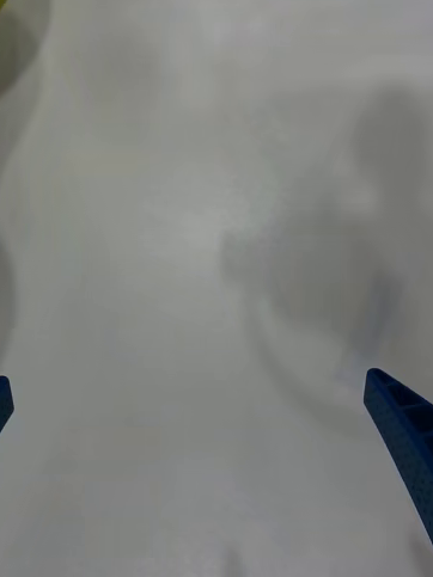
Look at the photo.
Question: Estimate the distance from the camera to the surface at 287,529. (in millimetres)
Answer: 315

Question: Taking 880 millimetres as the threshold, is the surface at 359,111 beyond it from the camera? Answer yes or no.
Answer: No.

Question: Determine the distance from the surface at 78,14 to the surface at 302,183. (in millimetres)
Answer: 284

